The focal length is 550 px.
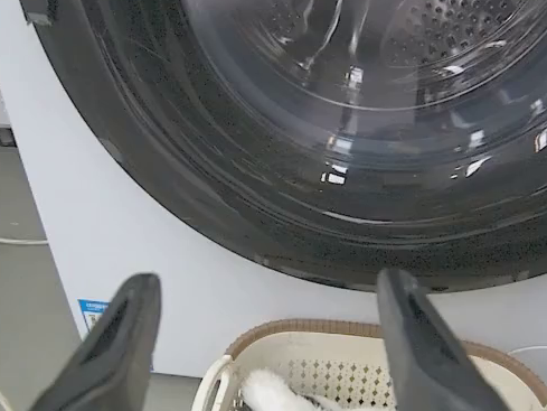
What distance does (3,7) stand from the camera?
402 millimetres

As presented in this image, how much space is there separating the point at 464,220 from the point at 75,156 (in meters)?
0.319

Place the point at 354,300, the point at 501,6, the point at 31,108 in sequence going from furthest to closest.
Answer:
the point at 354,300 > the point at 31,108 > the point at 501,6

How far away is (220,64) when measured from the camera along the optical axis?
422 mm

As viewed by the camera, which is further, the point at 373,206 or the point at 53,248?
the point at 53,248

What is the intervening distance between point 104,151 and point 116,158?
0.041 m

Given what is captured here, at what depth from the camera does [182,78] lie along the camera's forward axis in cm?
40.2

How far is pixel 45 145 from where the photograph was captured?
18.37 inches

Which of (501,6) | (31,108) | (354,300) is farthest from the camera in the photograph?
(354,300)

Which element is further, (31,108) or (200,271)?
(200,271)

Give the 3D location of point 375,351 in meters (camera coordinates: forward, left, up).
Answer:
(0.523, -0.099, -0.144)

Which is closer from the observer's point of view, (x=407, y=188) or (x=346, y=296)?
(x=407, y=188)

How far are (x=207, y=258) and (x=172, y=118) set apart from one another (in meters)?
0.157

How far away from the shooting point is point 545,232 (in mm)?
387

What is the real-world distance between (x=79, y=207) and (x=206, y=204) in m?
0.142

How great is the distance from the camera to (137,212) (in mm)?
492

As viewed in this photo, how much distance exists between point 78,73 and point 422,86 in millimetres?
252

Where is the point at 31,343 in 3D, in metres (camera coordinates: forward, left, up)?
(0.711, 0.321, -0.183)

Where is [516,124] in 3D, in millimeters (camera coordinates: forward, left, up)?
(408, -180, 59)

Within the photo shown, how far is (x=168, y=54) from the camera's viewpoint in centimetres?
39.4

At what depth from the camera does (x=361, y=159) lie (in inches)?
17.24

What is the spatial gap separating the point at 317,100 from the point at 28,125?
0.237 m

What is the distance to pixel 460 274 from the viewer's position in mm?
417
